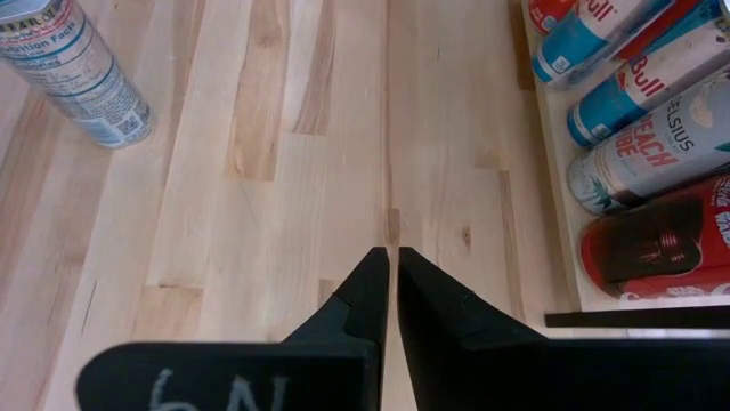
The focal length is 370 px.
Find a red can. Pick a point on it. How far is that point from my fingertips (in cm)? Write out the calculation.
Where the fingertips would meet: pixel (397, 264), depth ≈ 10.9 cm
Red can: pixel (655, 249), depth ≈ 22.2 cm
Forward = object depth - fingertip depth = 22.2 - 10.9 = 11.3 cm
Right of the fingertips ≈ 16.8 cm
Down from the fingertips ≈ 1.1 cm
Total distance = sqrt(forward^2 + right^2 + down^2) = sqrt(11.3^2 + 16.8^2 + 1.1^2) = 20.3 cm
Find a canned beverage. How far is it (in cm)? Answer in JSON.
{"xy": [54, 49], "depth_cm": 20.9}
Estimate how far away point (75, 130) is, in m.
0.307
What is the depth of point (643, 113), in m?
0.262
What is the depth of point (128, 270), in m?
0.280
